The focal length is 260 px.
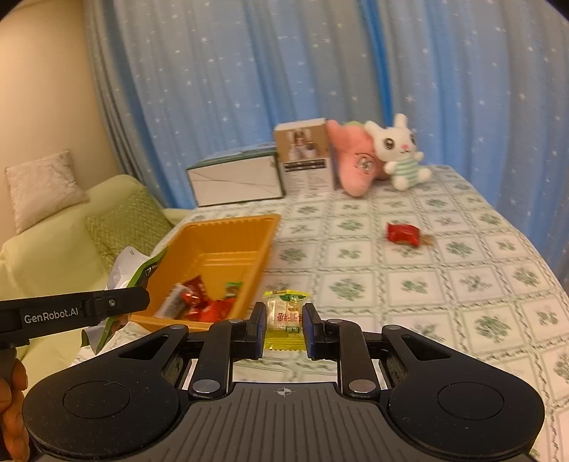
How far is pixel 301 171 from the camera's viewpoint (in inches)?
26.50

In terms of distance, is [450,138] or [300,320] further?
[450,138]

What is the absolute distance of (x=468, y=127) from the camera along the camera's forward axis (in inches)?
25.49

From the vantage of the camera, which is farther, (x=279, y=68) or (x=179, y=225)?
(x=279, y=68)

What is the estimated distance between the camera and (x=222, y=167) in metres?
0.694

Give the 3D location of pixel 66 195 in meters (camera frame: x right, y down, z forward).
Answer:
(-1.101, -0.255, 1.000)

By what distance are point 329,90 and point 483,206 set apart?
617 mm

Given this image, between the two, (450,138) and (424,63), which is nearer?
(424,63)

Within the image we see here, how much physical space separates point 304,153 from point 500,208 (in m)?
0.737

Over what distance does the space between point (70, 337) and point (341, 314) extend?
1.162 meters

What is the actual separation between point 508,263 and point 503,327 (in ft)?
0.473

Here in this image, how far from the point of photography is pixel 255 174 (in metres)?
0.684

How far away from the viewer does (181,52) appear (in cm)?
89.8

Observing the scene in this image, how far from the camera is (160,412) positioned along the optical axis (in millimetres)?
44

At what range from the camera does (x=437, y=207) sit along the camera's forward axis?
19.93 inches

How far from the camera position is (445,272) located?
0.352 meters

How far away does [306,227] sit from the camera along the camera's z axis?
54.2cm

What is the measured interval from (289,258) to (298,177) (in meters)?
0.294

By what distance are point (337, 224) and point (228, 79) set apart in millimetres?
778

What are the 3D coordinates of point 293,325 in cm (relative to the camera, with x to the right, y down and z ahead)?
(0.5, 4.0, 13.1)

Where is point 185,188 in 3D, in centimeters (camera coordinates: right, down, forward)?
(-54.7, -31.9, 138.7)

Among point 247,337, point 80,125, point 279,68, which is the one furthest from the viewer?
point 80,125

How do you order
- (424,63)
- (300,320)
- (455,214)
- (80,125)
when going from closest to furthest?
(300,320) < (455,214) < (424,63) < (80,125)
